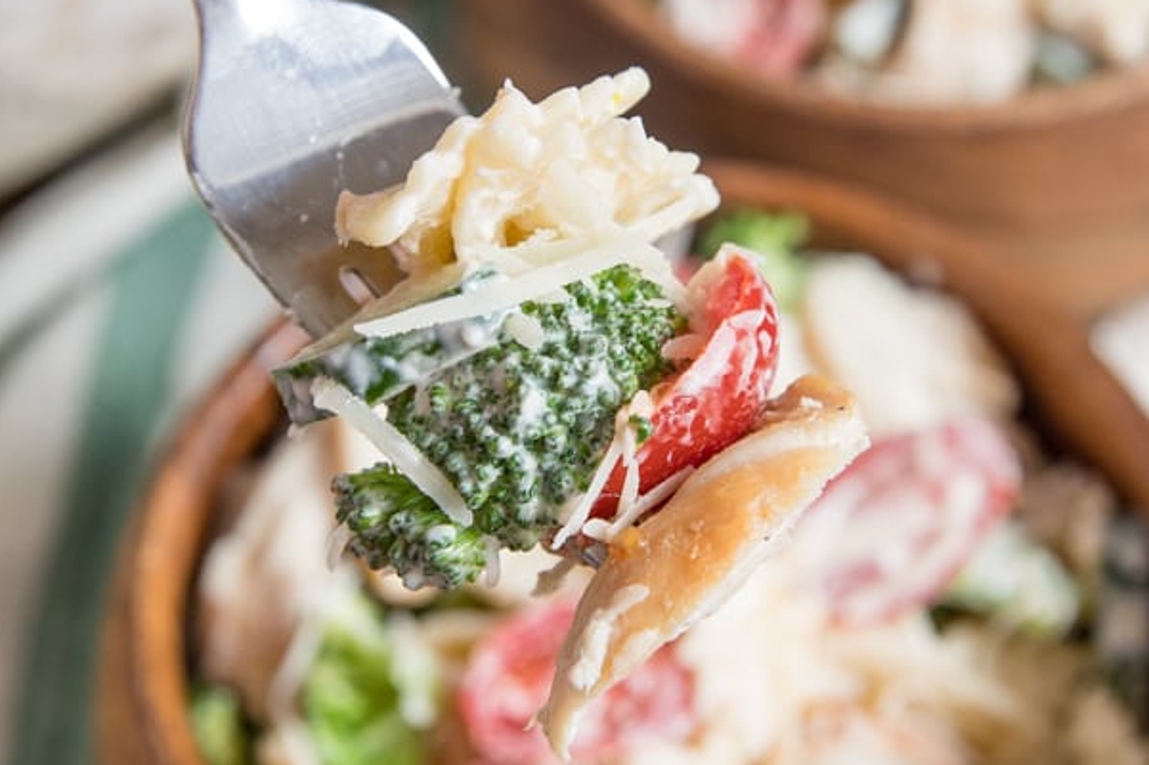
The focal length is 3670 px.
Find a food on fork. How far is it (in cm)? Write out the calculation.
Position in the image: (568, 379)
Edge pixels: (452, 127), (679, 630)
Span in the image = sqrt((679 - 452)^2 + (630 - 127)^2) = 552 px
Real span ≈ 5.4 cm
Distance from the camera = focal length * real span / span in the image = 3670 * 5.4 / 552 = 35.9 cm
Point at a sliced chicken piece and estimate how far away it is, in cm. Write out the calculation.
Position in the image: (702, 544)
Edge pixels: (541, 720), (845, 393)
Span in the image = sqrt((845 - 541)^2 + (720 - 393)^2) = 446 px
Real span ≈ 4.2 cm
Distance from the camera = focal length * real span / span in the image = 3670 * 4.2 / 446 = 34.6 cm
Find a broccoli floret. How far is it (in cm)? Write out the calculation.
Position in the image: (515, 427)
Edge pixels: (373, 565), (654, 287)
Span in the image = sqrt((654 - 373)^2 + (565 - 287)^2) = 395 px
Real span ≈ 3.8 cm
Distance from the camera = focal length * real span / span in the image = 3670 * 3.8 / 395 = 35.3 cm
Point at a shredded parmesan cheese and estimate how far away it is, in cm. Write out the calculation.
Position in the image: (522, 287)
Edge pixels: (358, 329), (658, 251)
Span in the image = sqrt((658 - 358)^2 + (329 - 251)^2) = 310 px
Real span ≈ 3.0 cm
Distance from the camera = focal length * real span / span in the image = 3670 * 3.0 / 310 = 35.5 cm
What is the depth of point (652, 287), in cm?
36.2
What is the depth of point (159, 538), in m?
0.472
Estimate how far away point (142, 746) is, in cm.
44.9
